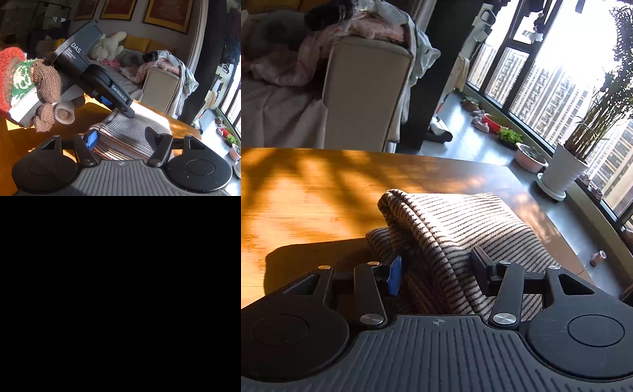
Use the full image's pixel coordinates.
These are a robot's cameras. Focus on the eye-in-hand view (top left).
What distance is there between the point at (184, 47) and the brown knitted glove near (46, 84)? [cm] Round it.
162 centimetres
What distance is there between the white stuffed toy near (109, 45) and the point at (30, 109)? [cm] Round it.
153 centimetres
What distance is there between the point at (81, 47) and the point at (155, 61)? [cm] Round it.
75 centimetres
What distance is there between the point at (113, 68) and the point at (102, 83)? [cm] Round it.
114 centimetres
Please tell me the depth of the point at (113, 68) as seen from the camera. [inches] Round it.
48 inches
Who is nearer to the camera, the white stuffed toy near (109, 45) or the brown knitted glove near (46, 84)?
The brown knitted glove
